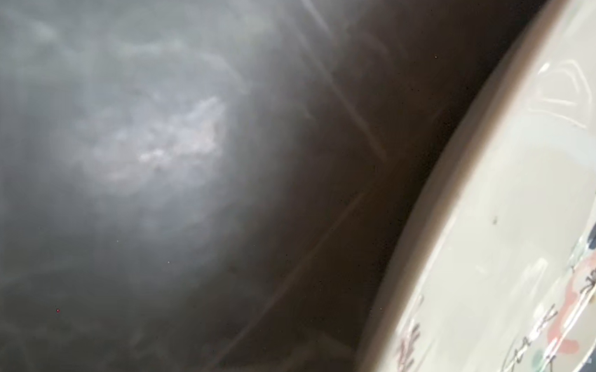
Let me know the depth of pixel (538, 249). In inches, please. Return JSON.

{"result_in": 6}

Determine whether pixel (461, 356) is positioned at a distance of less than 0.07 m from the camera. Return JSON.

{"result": false}

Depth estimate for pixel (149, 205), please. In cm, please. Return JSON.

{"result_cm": 6}

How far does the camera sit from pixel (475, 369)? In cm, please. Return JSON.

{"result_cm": 15}

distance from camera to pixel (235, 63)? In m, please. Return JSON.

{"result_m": 0.06}

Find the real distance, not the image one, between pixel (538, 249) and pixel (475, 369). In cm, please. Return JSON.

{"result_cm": 4}

